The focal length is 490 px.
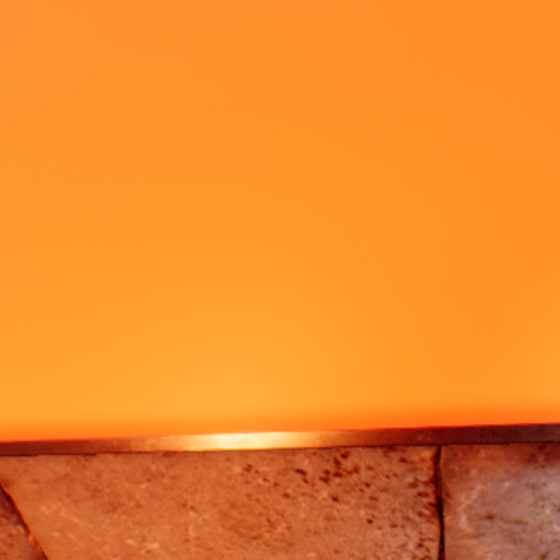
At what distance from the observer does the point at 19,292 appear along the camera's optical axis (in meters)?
1.71

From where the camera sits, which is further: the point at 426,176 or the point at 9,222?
the point at 9,222

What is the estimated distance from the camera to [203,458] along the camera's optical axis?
2.03 m

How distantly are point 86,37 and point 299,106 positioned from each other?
564mm

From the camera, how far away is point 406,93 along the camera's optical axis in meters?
1.23

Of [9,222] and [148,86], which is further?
[9,222]

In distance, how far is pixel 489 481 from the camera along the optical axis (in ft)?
5.74

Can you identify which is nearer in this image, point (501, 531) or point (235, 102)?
point (235, 102)

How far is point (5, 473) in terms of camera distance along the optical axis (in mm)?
2310

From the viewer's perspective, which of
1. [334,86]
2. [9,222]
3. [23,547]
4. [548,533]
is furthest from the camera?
[23,547]

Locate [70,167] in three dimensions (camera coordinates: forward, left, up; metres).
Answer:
(1.51, 0.58, 0.31)

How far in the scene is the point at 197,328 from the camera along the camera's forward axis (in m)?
1.61

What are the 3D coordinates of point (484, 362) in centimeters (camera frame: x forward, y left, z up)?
(143, -63, -26)

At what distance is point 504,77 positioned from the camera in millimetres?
1162

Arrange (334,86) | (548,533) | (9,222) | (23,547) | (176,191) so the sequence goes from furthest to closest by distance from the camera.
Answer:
1. (23,547)
2. (548,533)
3. (9,222)
4. (176,191)
5. (334,86)

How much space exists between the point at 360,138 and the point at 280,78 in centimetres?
25

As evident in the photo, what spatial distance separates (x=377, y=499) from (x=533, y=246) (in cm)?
123

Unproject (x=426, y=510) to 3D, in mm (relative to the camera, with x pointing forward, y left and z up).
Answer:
(1887, -611, -962)

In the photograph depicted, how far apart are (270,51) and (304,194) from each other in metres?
0.35

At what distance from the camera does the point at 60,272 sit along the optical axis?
64.9 inches

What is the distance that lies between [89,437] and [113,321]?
0.55 meters

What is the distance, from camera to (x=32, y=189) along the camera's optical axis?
1.56m

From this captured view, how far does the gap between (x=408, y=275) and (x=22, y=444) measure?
65.2 inches
